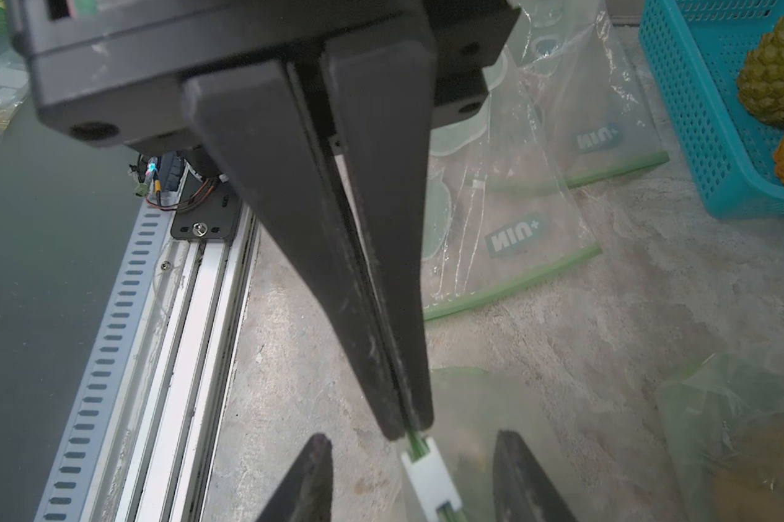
The green zip strip at (543,272) is positioned to the gripper's right.
Ignoring sideways offset, the green zip strip at (543,272) is ahead of the fingertips along the gripper's pointing direction by 31 cm.
